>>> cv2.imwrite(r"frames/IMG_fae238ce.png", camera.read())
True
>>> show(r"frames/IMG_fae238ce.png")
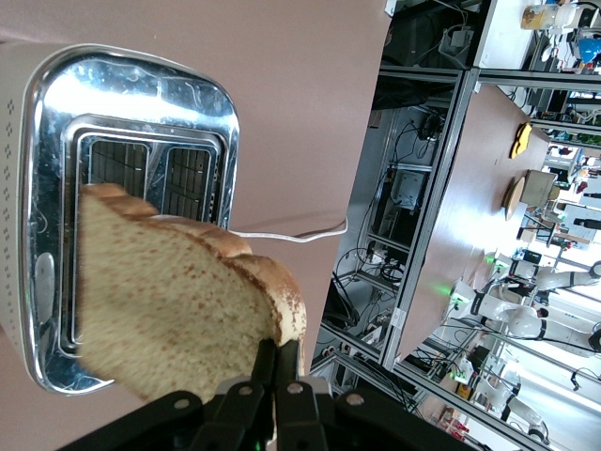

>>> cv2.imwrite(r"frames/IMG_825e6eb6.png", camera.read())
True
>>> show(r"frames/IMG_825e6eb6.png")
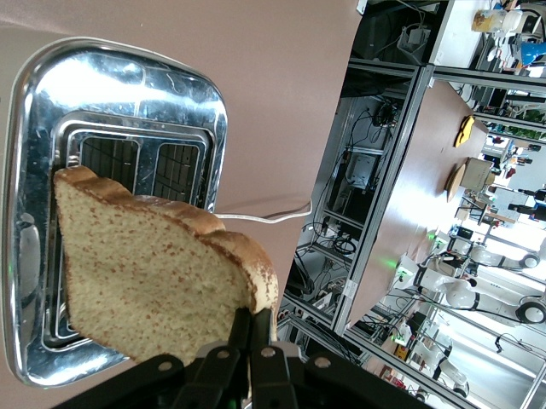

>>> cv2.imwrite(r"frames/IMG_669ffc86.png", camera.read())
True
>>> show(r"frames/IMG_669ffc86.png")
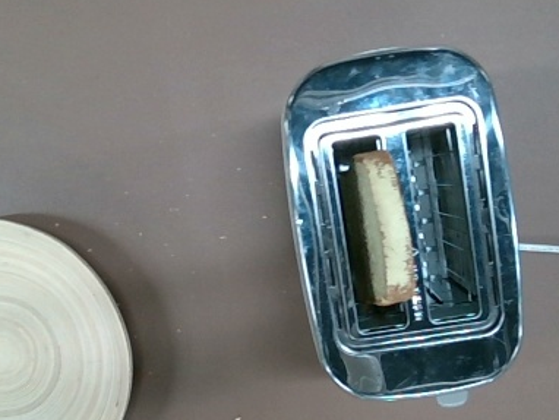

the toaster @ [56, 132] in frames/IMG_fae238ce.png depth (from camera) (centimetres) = 20.2
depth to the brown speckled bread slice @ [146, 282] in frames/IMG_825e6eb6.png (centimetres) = 18.2
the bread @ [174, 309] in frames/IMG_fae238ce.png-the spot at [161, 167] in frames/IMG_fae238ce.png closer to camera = bread @ [174, 309] in frames/IMG_fae238ce.png
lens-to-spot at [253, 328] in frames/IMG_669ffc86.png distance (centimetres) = 59.2
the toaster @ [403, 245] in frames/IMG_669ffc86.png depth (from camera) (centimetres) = 35.0
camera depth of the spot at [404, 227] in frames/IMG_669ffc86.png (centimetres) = 35.2
